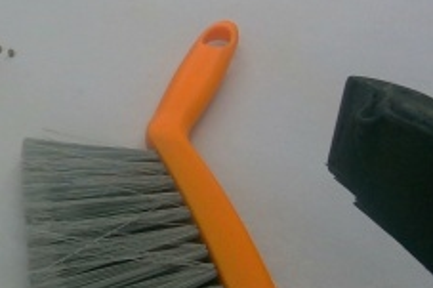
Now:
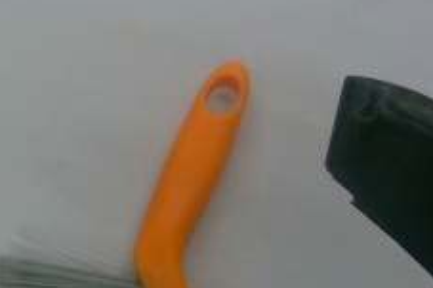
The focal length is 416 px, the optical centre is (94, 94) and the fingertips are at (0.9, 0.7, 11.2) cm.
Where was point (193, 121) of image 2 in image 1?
[194, 49]
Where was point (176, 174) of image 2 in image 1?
[181, 81]
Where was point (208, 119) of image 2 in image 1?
[207, 50]
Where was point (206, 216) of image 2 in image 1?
[208, 117]
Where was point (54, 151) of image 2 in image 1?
[74, 82]
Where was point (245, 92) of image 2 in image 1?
[236, 35]
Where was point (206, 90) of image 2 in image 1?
[204, 36]
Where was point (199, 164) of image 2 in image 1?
[200, 74]
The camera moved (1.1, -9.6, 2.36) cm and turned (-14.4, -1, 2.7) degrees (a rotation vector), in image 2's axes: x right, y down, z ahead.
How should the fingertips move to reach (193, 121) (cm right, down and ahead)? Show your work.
In image 1: (194, 49)
Lens distortion: small
With the camera's turn undone = (194, 49) rotated by (14.4, 1, -2.7) degrees = (203, -68)
Disparity in y = -68 − 121 = -189 px
Pixels from centre = -68 − 94 = -162 px
Depth = (focal length × move down − pixels from centre × move ahead) ÷ disparity = (416 × (-9.6) − (-162) × 2.36) ÷ (-189) = (-3993.6 − (-382.32)) ÷ (-189) = -3611.28 ÷ (-189) = 19.1 cm
Right of the camera = (x − centre x) × depth ÷ focal length = (193 − 94) × 19.1 ÷ 416 = 4.5 cm
Down from the camera = (y − centre y) × depth ÷ focal length = (121 − 94) × 19.1 ÷ 416 = 1.2 cm
From the fingertips = (right, down, depth) − fingertips = (4.5, 1.2, 19.1) − (0.9, 0.7, 11.2) = (3.6, 0.5, 7.9) cm
Would closing now pinch that exact spot? no
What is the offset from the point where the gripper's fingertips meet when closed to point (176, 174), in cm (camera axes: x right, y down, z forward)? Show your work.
In image 1: (181, 81)
Lens distortion: small
With the camera's turn undone = (181, 81) rotated by (14.4, 1, -2.7) degrees = (189, -32)
Disparity in y = -32 − 174 = -206 px
Pixels from centre = -32 − 94 = -126 px
Depth = (focal length × move down − pixels from centre × move ahead) ÷ disparity = (416 × (-9.6) − (-126) × 2.36) ÷ (-206) = (-3993.6 − (-297.36)) ÷ (-206) = -3696.24 ÷ (-206) = 17.9 cm
Right of the camera = (x − centre x) × depth ÷ focal length = (176 − 94) × 17.9 ÷ 416 = 3.5 cm
Down from the camera = (y − centre y) × depth ÷ focal length = (174 − 94) × 17.9 ÷ 416 = 3.4 cm
From the fingertips = (right, down, depth) − fingertips = (3.5, 3.4, 17.9) − (0.9, 0.7, 11.2) = (2.6, 2.7, 6.7) cm
Would closing now pinch that exact spot? no
